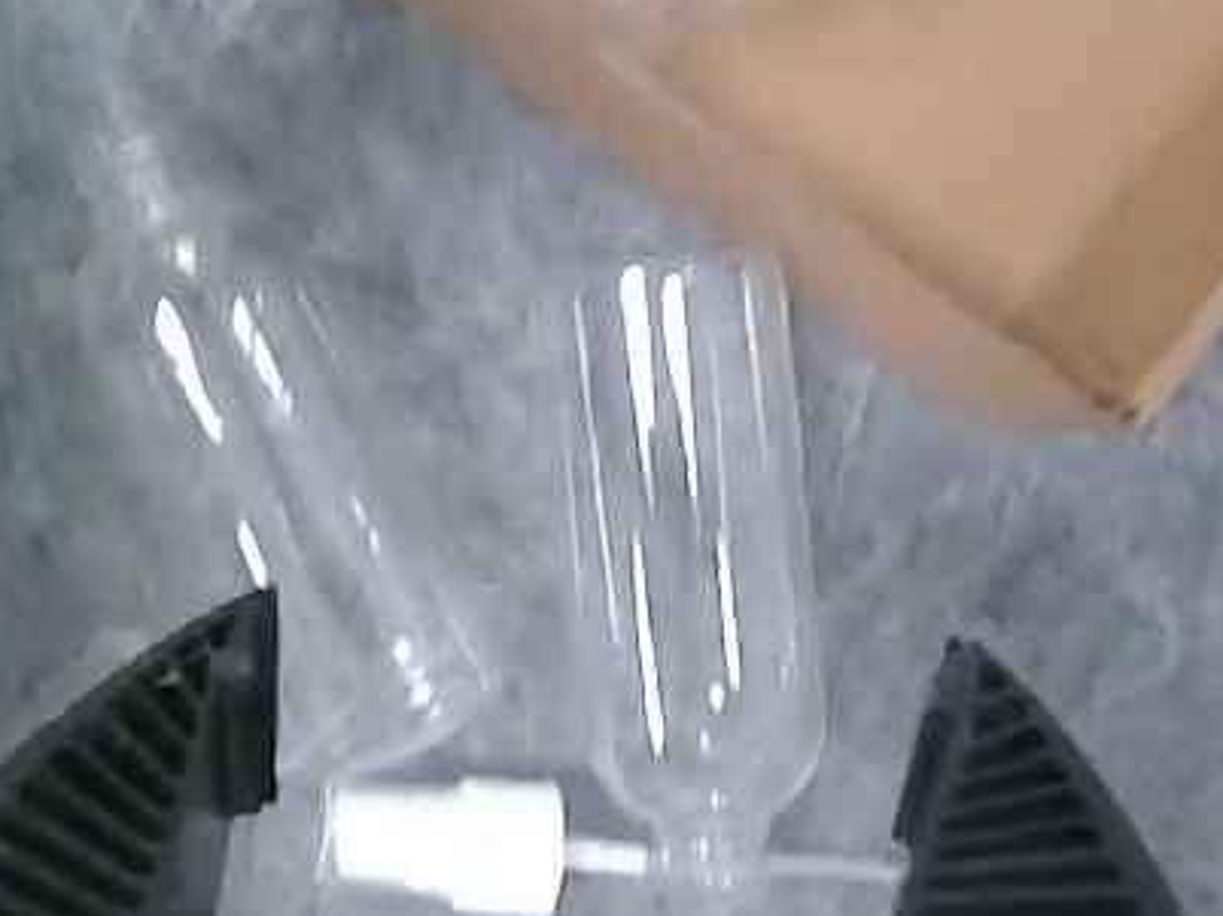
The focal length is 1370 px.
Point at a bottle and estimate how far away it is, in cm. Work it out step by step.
Location: (217, 354)
Edge pixels: (102, 146), (373, 768)
Size in pixels = √((373 - 102)² + (768 - 146)²) = 678 px
Real size ≈ 12.2 cm
Distance from the camera = focal length × real size / size in pixels = 1370 × 12.2 / 678 = 24.7 cm
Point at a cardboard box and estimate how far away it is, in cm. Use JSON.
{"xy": [1029, 86], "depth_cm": 25.2}
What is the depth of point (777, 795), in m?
0.25
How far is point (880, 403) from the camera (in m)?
0.25
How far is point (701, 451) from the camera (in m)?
0.25
